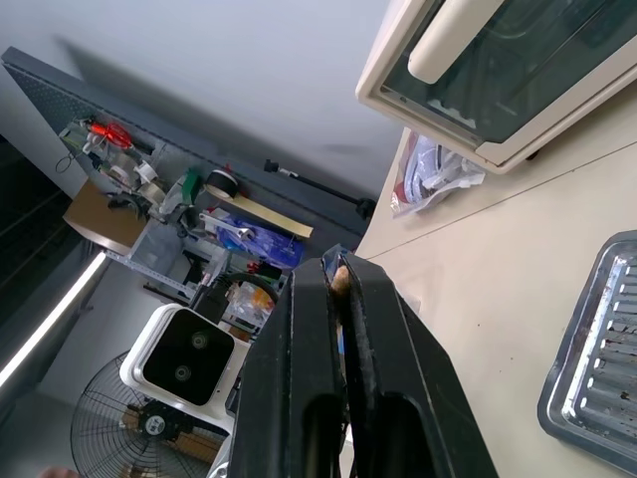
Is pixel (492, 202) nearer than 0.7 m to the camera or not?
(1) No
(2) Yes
2
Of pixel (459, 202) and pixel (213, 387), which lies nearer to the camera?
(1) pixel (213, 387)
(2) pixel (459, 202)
1
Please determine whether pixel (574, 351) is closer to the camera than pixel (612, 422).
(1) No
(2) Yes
1
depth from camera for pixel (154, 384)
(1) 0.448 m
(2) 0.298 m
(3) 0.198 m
3
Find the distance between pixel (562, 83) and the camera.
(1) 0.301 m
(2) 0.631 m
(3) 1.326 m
1
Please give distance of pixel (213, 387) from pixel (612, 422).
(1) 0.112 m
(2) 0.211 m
2
